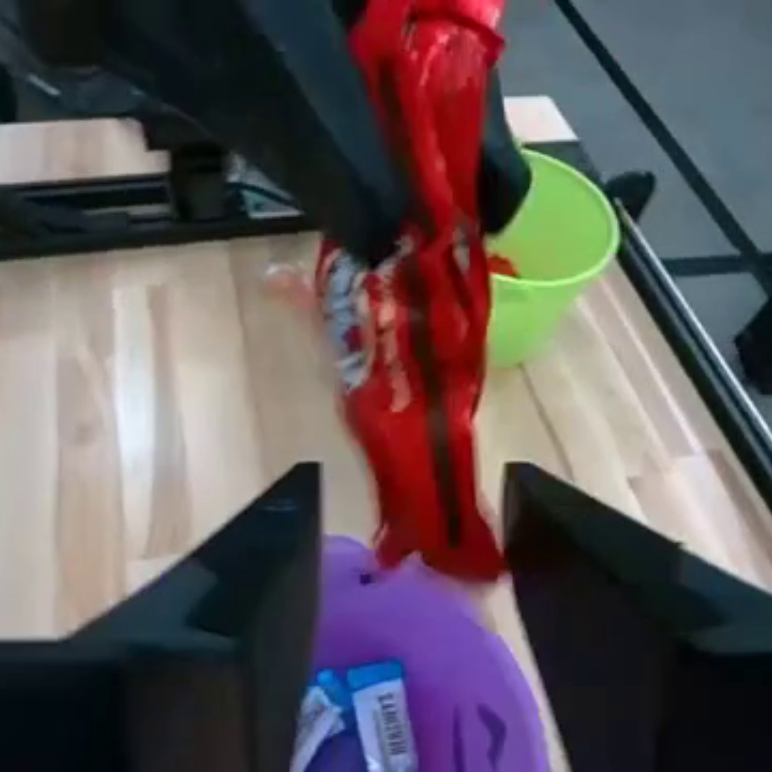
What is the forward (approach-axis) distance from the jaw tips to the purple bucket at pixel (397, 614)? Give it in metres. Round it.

around 0.19m

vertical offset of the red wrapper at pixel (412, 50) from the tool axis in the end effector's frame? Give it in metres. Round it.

0.06m up

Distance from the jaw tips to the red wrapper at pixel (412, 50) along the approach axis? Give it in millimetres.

around 5mm

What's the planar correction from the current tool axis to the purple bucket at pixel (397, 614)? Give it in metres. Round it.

0.01m right; 0.18m down

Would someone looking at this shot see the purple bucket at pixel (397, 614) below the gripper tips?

yes

